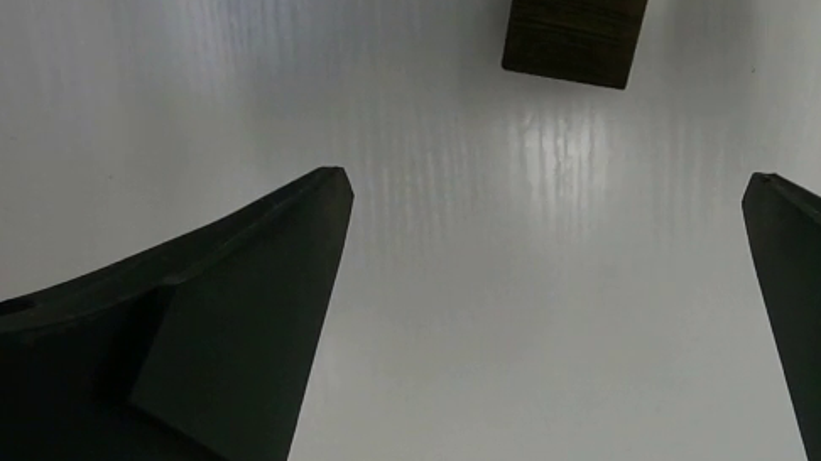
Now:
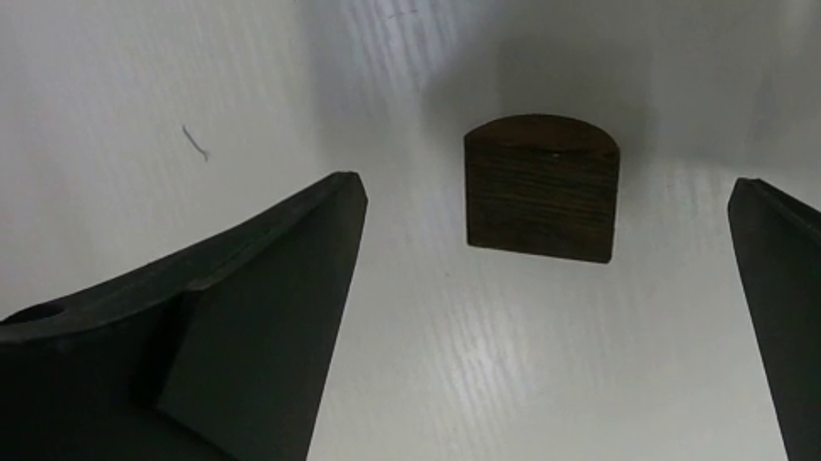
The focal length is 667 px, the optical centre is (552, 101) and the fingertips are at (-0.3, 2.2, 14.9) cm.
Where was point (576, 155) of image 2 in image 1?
out of view
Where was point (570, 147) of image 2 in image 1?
out of view
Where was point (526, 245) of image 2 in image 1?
[554, 69]
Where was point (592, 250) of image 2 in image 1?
[612, 75]
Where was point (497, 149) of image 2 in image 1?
out of view
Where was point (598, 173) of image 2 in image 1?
[630, 2]
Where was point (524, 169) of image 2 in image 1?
out of view
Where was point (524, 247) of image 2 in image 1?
[552, 71]
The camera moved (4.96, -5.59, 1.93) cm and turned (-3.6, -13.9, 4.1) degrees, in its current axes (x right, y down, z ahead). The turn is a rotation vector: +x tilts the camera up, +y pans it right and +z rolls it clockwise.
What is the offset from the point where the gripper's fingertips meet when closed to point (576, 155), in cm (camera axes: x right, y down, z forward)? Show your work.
Same point in image 1: out of view, so can't triangulate
Depth by eye ≈ 14.6 cm
Right of the camera = (x − centre x) × depth / focal length = (576 − 552) × 14.6 / 667 = 0.5 cm
Down from the camera = (y − centre y) × depth / focal length = (155 − 101) × 14.6 / 667 = 1.2 cm
Offset = (right, down, depth) − fingertips = (0.5, 1.2, 14.6) − (-0.3, 2.2, 14.9) = (0.8, -1.0, -0.3) cm
Between the fingers? maybe
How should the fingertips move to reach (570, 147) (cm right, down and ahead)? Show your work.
Same point in image 1: out of view, so can't triangulate
Depth by eye ≈ 14.6 cm
Right of the camera = (x − centre x) × depth / focal length = (570 − 552) × 14.6 / 667 = 0.4 cm
Down from the camera = (y − centre y) × depth / focal length = (147 − 101) × 14.6 / 667 = 1.0 cm
Offset = (right, down, depth) − fingertips = (0.4, 1.0, 14.6) − (-0.3, 2.2, 14.9) = (0.7, -1.2, -0.3) cm
Between the fingers? maybe
